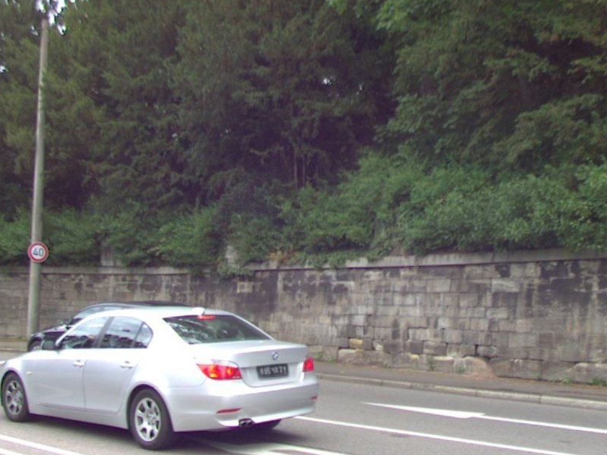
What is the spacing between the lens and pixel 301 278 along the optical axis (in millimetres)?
17262

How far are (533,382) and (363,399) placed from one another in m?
3.08

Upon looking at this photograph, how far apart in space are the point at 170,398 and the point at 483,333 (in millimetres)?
7584

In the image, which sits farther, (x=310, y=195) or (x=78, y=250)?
(x=78, y=250)

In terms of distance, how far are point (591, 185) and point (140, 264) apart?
13.5 metres

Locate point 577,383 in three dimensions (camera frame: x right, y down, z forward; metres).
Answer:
(4.47, 2.47, 12.09)

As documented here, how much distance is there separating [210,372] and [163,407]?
64 cm

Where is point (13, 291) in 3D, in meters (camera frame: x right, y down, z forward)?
(-9.61, 2.07, 24.96)

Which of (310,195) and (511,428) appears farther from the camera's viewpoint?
(310,195)

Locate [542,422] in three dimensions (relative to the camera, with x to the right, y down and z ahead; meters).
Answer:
(2.97, 2.35, 9.20)

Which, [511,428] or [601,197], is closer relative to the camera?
[511,428]

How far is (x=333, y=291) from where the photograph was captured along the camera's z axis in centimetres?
1637

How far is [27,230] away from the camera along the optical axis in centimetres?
2468

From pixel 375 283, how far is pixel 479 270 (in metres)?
2.49

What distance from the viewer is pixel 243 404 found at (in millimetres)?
7227

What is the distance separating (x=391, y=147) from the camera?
17469 millimetres

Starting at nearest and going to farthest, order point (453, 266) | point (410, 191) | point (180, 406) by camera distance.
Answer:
point (180, 406) → point (453, 266) → point (410, 191)

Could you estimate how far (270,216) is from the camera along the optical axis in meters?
19.1

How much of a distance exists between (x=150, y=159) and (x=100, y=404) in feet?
46.9

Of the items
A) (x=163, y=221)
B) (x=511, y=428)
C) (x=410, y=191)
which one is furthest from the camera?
(x=163, y=221)

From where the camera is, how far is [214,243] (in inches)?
777

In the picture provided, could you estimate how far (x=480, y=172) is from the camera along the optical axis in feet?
48.5

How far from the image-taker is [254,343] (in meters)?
7.74
